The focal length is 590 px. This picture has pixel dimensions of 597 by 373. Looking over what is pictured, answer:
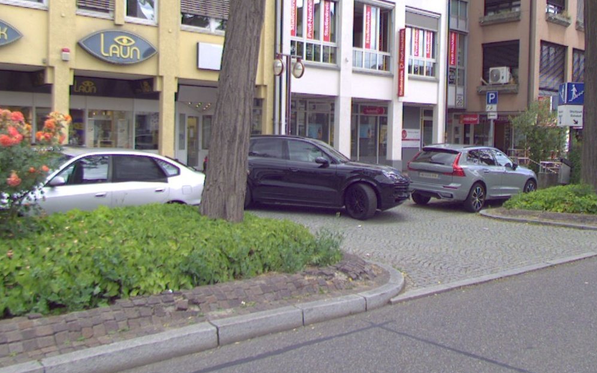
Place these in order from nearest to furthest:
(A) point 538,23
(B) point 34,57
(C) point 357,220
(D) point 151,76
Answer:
(C) point 357,220 < (B) point 34,57 < (D) point 151,76 < (A) point 538,23

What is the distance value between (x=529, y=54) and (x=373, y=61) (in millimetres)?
7903

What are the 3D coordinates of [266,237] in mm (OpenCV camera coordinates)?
(-342, 530, 6542)

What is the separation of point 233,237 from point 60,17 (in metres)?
12.7

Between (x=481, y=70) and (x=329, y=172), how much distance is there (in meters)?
19.7

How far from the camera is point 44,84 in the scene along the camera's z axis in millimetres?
18201

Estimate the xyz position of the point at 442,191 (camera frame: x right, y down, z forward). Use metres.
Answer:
(3.61, 0.11, 14.80)

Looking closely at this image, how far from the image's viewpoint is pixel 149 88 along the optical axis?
799 inches

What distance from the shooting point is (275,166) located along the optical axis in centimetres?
1306

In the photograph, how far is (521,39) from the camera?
91.5 feet

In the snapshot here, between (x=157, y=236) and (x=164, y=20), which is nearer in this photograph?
(x=157, y=236)

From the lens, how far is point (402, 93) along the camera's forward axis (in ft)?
82.1

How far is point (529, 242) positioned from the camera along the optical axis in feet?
31.7

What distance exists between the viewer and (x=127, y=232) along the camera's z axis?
5831 millimetres

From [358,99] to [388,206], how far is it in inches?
560

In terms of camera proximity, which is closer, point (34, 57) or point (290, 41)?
point (34, 57)

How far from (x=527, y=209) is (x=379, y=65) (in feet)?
46.7

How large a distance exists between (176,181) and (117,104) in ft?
36.9

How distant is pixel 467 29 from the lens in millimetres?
29747

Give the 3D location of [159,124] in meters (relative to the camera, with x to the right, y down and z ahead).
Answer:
(-4.32, -1.87, 18.60)

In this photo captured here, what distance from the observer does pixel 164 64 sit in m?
18.3

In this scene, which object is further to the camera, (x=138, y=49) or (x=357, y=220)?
(x=138, y=49)

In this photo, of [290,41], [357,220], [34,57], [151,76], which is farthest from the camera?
[290,41]
